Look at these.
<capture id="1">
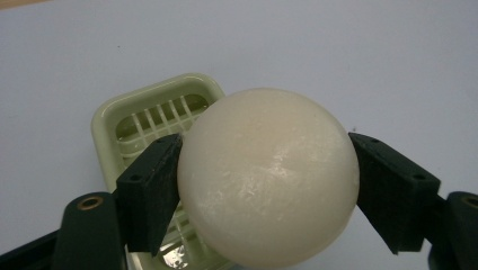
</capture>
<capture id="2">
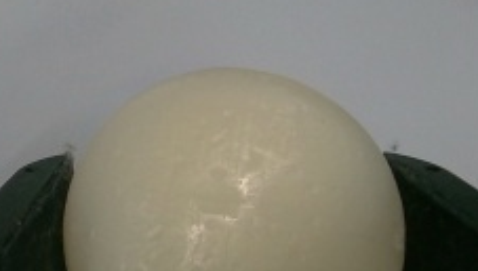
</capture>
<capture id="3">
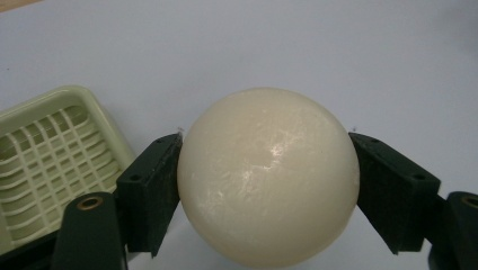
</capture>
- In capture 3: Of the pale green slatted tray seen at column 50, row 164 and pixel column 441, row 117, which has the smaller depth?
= pale green slatted tray seen at column 50, row 164
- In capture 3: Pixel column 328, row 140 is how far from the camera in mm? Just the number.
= 78
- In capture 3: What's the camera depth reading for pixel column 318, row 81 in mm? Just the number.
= 233
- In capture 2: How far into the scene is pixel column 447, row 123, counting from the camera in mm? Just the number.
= 179
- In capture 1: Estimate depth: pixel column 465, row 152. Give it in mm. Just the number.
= 194
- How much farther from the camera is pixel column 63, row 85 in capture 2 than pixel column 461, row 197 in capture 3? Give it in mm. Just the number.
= 99
